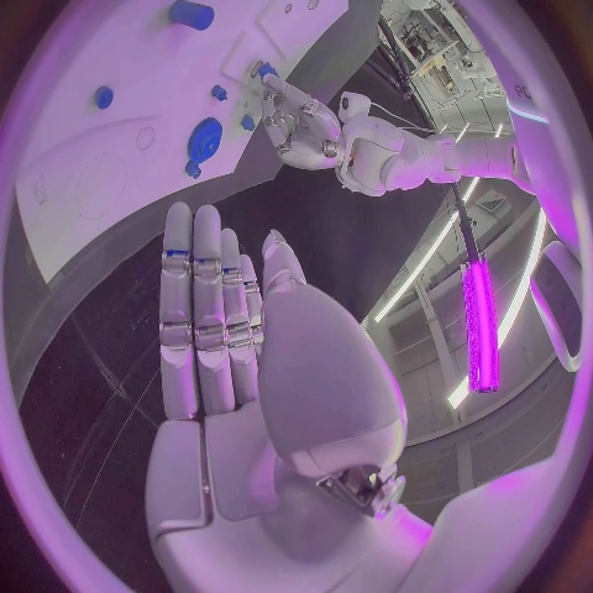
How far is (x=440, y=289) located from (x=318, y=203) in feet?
9.210

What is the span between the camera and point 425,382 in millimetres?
2151

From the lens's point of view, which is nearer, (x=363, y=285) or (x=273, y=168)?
(x=273, y=168)

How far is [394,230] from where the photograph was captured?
3.749 ft

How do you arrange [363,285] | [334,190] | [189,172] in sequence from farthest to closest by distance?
[363,285] → [334,190] → [189,172]

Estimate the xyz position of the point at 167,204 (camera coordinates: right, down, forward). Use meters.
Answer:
(-0.215, -0.128, 0.227)

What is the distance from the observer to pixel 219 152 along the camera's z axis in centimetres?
25.6

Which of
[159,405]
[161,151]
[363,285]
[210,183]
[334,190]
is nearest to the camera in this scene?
[161,151]

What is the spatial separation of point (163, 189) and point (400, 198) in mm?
1433

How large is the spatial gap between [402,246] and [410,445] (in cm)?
158.1

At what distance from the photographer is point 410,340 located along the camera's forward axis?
2537 millimetres

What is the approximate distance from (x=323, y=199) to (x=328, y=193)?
0.050 m

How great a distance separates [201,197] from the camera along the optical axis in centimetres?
32.2

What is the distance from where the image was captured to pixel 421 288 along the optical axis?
7.522ft

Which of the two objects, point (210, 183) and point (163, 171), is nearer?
point (163, 171)

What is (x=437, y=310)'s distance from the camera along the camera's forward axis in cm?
226.7

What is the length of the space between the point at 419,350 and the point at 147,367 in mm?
3458

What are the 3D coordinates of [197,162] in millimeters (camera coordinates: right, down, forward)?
(-145, -165, 203)

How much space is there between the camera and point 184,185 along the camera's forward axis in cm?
23.4

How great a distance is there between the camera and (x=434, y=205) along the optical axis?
1052 mm

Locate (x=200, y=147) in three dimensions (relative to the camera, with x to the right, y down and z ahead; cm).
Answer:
(-13.0, -17.2, 18.4)

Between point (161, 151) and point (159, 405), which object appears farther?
point (159, 405)

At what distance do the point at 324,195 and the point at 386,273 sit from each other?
737mm
